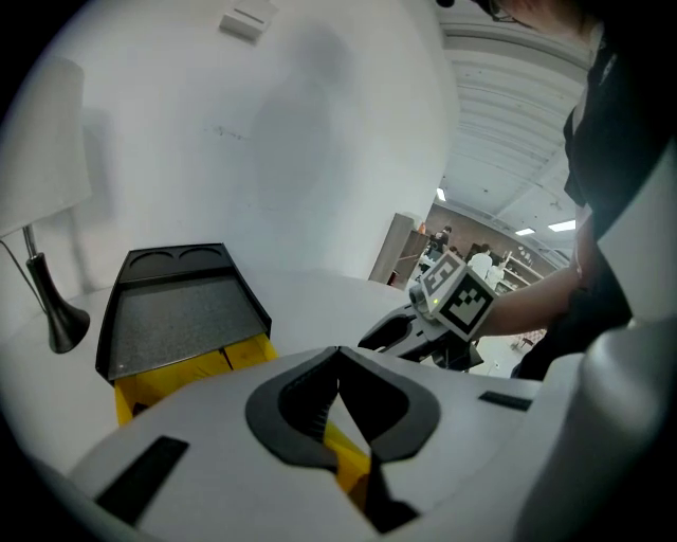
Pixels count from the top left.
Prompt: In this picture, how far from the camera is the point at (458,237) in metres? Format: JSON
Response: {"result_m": 4.327}

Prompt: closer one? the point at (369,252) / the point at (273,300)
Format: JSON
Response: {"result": "point at (273,300)"}

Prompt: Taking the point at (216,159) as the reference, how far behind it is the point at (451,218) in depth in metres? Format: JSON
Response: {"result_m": 4.163}

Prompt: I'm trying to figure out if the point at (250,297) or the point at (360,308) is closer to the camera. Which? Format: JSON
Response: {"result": "point at (250,297)"}

